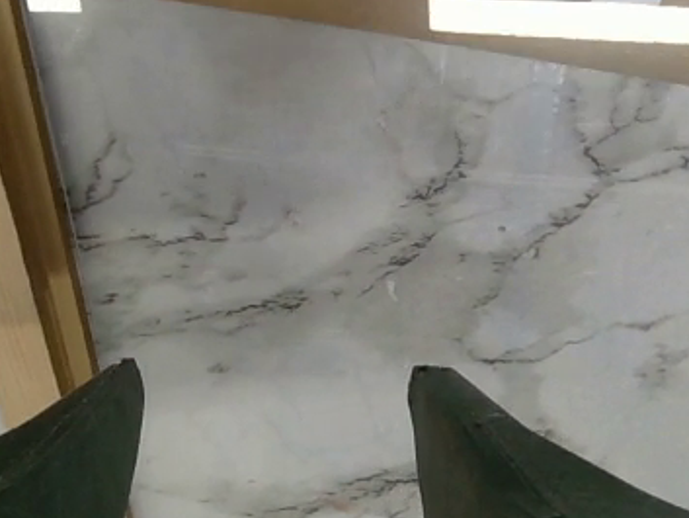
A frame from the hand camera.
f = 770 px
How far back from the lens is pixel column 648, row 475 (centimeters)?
25.0
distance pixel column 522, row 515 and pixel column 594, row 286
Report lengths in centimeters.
13.5
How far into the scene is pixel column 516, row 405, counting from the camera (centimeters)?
22.5
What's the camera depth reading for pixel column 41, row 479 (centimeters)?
8.8
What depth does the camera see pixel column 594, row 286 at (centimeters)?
20.4
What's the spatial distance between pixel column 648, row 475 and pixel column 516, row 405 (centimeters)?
6.1
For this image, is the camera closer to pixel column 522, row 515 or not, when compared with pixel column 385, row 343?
yep
